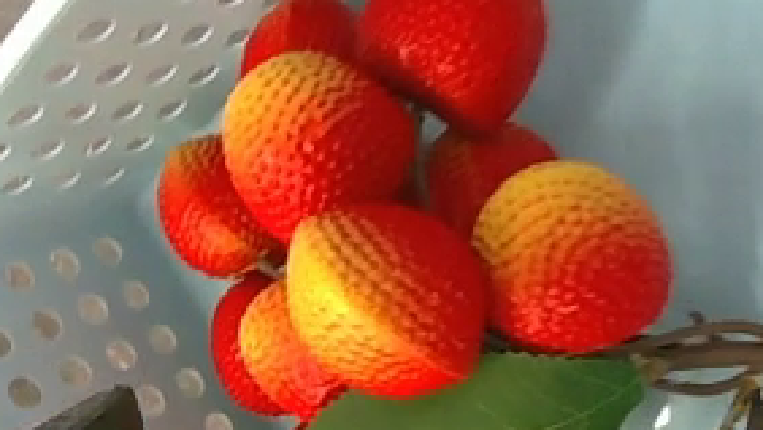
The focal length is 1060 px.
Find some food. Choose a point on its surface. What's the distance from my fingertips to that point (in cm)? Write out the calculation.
Where the fingertips would meet: pixel (438, 404), depth ≈ 14.9 cm
Food: pixel (388, 293), depth ≈ 18.0 cm
Ahead = object depth - fingertip depth = 18.0 - 14.9 = 3.1 cm
Right of the fingertips ≈ -0.9 cm
Down from the fingertips ≈ -1.5 cm
Straight-line distance = √(ahead² + right² + down²) = √(3.1² + (-0.9)² + (-1.5)²) = 3.6 cm
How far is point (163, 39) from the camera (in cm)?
23.7
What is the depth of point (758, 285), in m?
0.238
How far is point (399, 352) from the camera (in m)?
0.182
